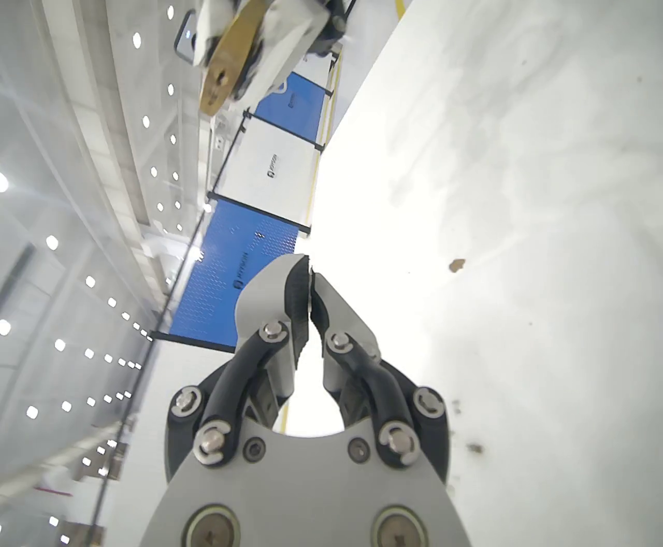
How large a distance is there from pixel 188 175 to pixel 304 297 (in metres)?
5.419

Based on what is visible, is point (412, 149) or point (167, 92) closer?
point (412, 149)

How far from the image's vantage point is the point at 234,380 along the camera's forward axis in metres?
0.071

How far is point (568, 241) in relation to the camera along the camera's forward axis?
0.420ft

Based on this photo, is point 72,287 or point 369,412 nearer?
point 369,412

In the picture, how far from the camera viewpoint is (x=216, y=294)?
7.245ft

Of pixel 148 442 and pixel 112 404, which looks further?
pixel 112 404

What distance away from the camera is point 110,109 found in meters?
3.160

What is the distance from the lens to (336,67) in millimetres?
4148

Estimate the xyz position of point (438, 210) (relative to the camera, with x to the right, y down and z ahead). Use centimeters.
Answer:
(11.9, -6.3, 23.2)

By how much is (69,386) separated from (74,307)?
48.85 inches

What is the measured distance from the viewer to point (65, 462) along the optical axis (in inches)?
114.61

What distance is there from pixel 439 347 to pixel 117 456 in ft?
8.357

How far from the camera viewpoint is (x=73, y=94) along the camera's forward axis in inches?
105.58

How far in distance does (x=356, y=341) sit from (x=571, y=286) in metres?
0.125

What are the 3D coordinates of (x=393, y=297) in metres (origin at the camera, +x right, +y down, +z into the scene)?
(0.083, 0.021, 0.257)

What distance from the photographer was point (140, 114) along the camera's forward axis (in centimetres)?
358.5

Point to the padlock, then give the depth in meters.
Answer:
(228, 68), 0.097 meters
